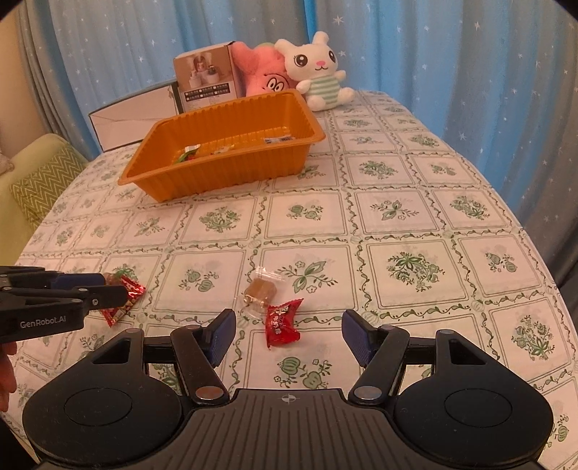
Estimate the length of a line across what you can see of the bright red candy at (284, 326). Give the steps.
True span ≈ 3.1 cm
Edge pixels: (284, 303), (284, 344)
Span in pixels = 344 - 303 = 41 px
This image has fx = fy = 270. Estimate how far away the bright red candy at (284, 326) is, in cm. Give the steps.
Depth = focal length · true span / span in pixels = 270 · 3.1 / 41 = 20.4 cm
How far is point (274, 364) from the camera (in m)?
0.18
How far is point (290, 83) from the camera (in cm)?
52.2
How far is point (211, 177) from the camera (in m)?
0.33
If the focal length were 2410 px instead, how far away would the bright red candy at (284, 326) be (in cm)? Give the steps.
Depth = focal length · true span / span in pixels = 2410 · 3.1 / 41 = 182.2 cm
